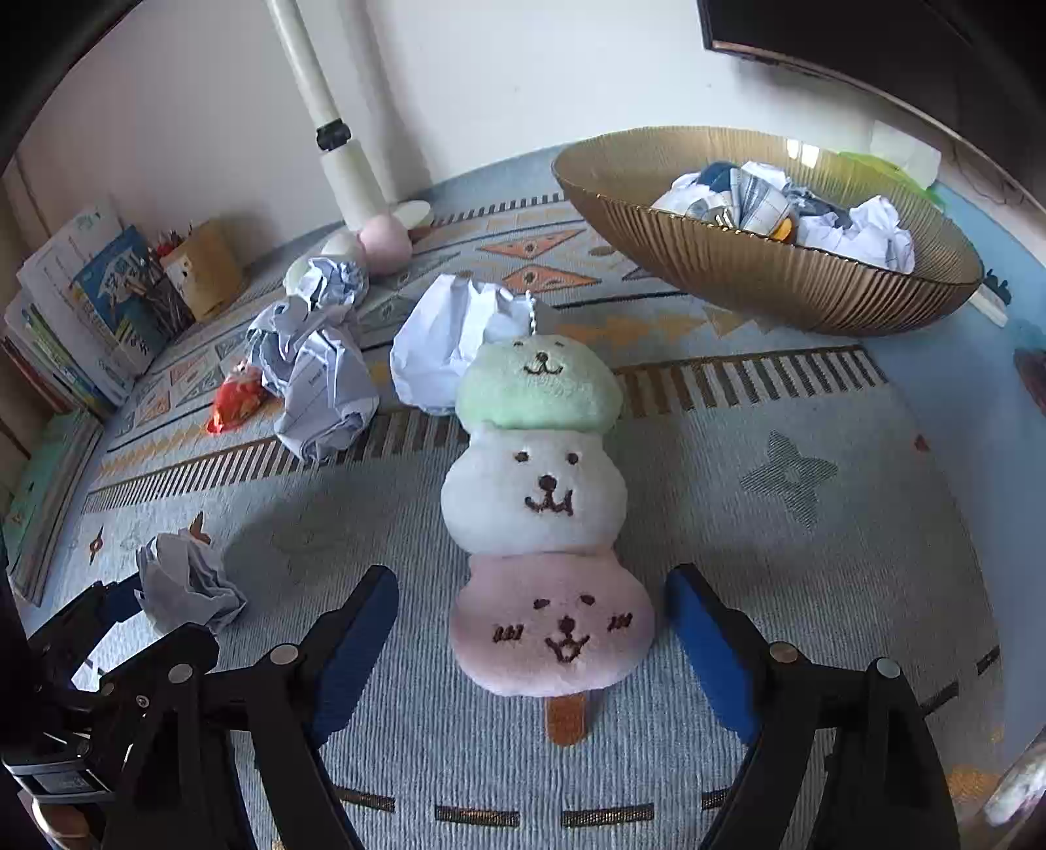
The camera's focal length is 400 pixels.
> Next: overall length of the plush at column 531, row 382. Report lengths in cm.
about 5.0 cm
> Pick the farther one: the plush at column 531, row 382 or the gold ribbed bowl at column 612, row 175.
the gold ribbed bowl
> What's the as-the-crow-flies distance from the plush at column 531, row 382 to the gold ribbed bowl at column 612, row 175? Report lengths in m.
about 0.220 m
